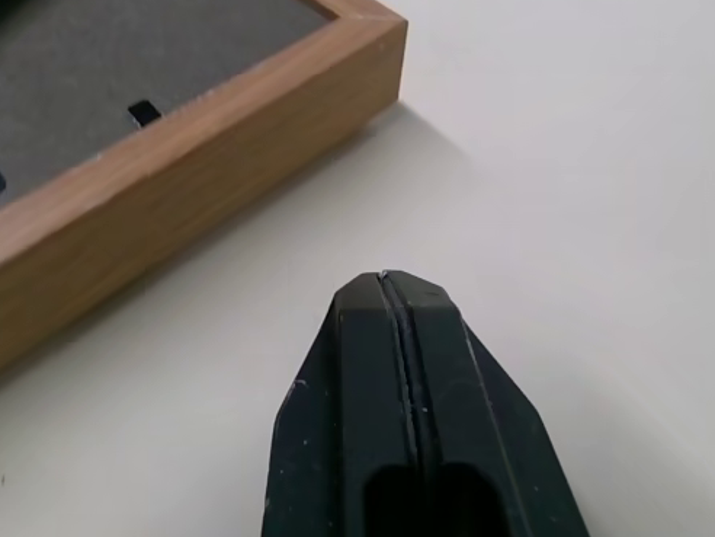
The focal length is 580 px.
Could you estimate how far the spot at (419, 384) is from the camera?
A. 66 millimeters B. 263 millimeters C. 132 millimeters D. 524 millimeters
A
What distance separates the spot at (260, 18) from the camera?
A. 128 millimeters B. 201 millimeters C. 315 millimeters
A
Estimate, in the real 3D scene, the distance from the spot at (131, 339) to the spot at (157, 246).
18 millimeters.
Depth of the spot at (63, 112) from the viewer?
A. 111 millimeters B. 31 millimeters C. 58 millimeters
A
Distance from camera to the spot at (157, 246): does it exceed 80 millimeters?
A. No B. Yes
B
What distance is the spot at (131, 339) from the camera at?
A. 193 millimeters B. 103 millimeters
B
